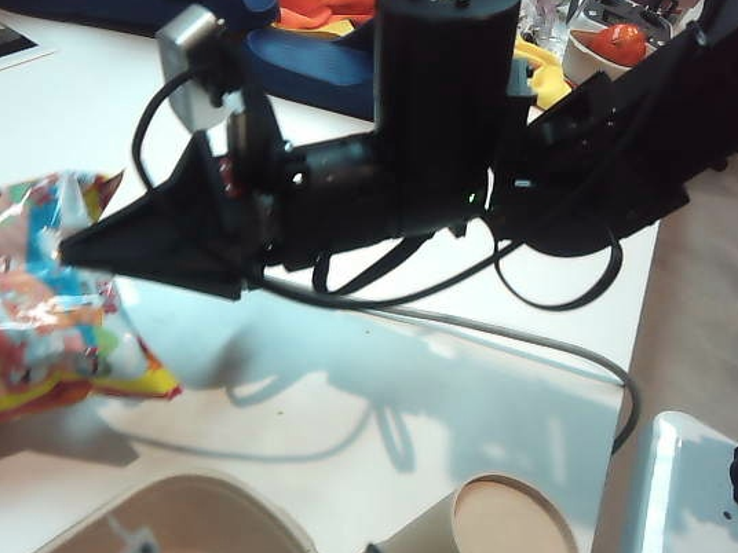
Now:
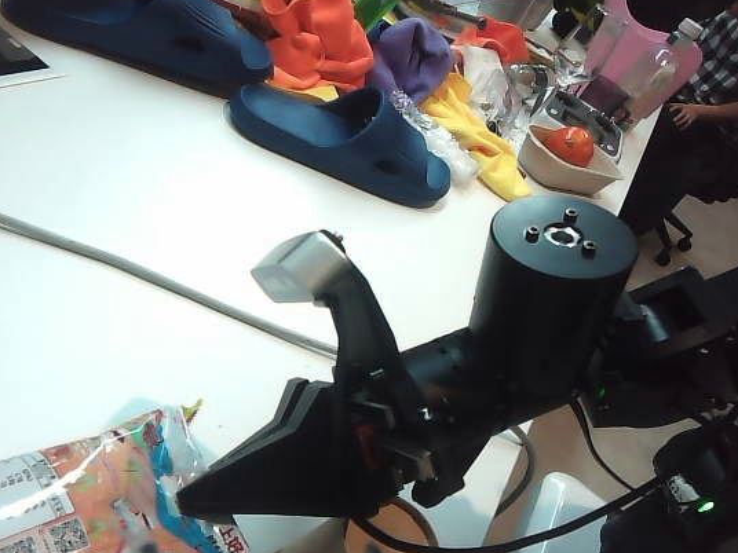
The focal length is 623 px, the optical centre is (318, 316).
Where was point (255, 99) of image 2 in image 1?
[264, 45]
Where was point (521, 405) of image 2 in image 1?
moved
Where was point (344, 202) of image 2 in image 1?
hidden
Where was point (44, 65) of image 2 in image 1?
[32, 43]
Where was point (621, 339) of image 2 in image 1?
moved
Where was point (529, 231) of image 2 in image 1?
moved
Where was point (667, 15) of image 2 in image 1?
out of view
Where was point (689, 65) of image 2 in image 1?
out of view
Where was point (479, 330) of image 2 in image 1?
moved
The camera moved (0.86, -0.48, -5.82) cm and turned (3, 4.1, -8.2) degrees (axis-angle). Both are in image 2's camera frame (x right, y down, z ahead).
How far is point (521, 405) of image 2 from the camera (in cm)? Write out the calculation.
In image 1: it moved, so can't triangulate
Depth by eye ≈ 30.0 cm
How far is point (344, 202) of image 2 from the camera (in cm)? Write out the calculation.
In image 1: hidden, so can't triangulate
Depth by eye ≈ 67.8 cm
